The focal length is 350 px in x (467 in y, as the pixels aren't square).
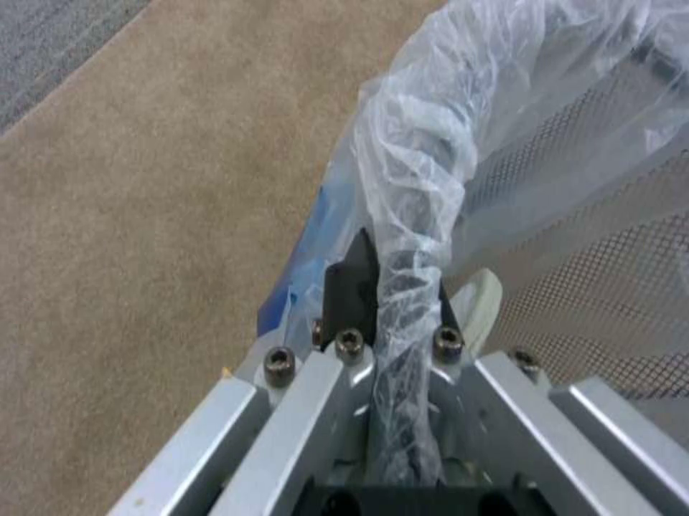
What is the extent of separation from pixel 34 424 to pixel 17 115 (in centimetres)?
33.0

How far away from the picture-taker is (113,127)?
1.609 ft

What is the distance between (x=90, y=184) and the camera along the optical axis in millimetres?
451

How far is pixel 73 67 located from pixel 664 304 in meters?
0.705

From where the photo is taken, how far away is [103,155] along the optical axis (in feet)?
1.545

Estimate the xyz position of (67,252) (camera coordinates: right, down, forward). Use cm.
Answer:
(-33.0, -0.8, 41.4)

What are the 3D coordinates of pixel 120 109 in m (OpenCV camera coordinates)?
(-0.324, -0.166, 0.504)

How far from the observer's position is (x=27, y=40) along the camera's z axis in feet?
1.740

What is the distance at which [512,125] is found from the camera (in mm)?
156

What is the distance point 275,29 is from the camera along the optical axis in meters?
0.647

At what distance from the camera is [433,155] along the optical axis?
0.116 metres

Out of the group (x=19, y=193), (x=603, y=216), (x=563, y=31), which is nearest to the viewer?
(x=563, y=31)

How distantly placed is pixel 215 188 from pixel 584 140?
0.434 meters

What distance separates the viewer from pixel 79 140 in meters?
0.473

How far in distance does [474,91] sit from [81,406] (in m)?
0.428

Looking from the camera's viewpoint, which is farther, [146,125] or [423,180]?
[146,125]

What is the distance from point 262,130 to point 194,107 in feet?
0.339

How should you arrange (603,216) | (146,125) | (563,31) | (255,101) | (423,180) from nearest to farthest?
(423,180) → (563,31) → (603,216) → (146,125) → (255,101)

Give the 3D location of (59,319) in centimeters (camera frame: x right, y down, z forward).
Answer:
(-31.5, 4.8, 38.6)

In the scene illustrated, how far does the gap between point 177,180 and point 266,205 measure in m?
0.122

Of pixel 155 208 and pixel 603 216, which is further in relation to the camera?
pixel 155 208

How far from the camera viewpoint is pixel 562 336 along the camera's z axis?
20.8cm

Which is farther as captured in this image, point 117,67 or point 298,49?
point 298,49
